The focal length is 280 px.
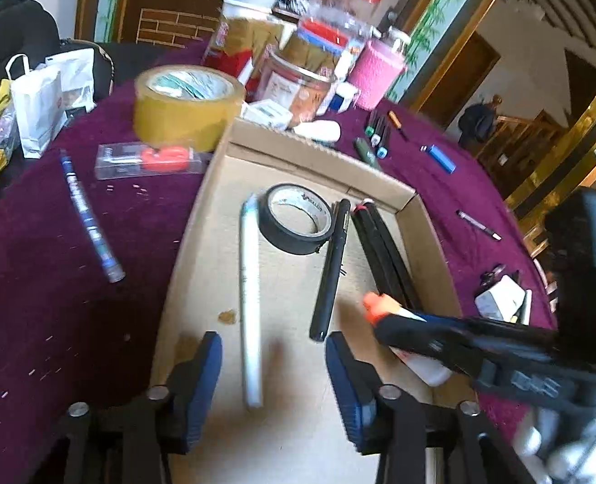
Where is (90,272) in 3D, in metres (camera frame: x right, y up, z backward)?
(-0.125, -0.016, -0.135)

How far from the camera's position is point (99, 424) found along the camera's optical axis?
5.5 cm

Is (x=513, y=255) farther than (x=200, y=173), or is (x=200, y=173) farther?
(x=513, y=255)

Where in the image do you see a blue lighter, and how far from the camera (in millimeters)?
[442,159], 523 millimeters

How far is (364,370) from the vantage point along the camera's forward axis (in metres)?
0.088

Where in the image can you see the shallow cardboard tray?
(203, 232)

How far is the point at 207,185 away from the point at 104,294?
9.5cm

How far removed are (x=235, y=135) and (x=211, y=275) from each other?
0.131 metres

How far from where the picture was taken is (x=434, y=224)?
1.128ft

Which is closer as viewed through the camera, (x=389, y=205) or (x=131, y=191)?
(x=131, y=191)

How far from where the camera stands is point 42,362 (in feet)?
0.302

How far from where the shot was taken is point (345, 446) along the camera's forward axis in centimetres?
13.5

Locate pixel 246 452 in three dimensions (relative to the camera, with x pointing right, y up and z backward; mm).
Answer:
(-25, -110, -114)

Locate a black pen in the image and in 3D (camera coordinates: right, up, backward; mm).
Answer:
[330,273], at (24, -22, -201)

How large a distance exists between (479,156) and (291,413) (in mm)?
3827

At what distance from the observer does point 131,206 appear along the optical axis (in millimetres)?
176

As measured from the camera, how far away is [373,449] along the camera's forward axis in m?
0.063

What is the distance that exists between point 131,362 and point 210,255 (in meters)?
0.085

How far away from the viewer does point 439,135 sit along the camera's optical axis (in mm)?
700

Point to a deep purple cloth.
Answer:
[39,305]

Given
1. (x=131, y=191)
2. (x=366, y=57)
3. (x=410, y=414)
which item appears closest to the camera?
(x=410, y=414)

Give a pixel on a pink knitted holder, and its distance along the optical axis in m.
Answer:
(376,75), 0.450 m

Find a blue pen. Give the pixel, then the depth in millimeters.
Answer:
(92, 218), 149 millimeters
